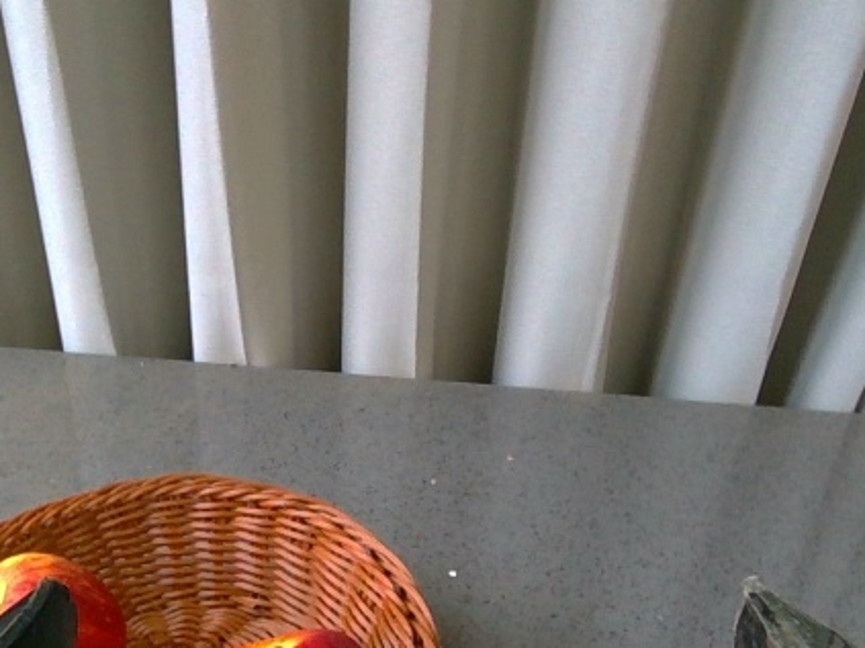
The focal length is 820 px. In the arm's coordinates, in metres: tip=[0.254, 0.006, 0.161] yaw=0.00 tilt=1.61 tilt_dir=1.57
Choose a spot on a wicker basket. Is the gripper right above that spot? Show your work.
Wicker basket: at (287, 530)
Spot straight below the gripper: below the picture
Error right in the picture ≈ -0.021 m
Error up in the picture ≈ 0.266 m
Picture right, in the arm's axes = (cos(yaw), sin(yaw)) = (cos(0.00), sin(0.00)) = (1.000, 0.000)
Picture up, in the arm's axes = (-sin(yaw), cos(yaw)) = (0.000, 1.000)
Move = error right × picture right + error up × picture up = -0.021 × (1.000, 0.000) + 0.266 × (0.000, 1.000) = (-0.021, 0.266) m
Target = tip + move = (0.254, 0.006) + (-0.021, 0.266) = (0.233, 0.272) m
Distance to move = √((-0.021)² + 0.266²) = 0.267 m
Lined up (within 0.02 m)? 0.267 ≥ 0.02, so no
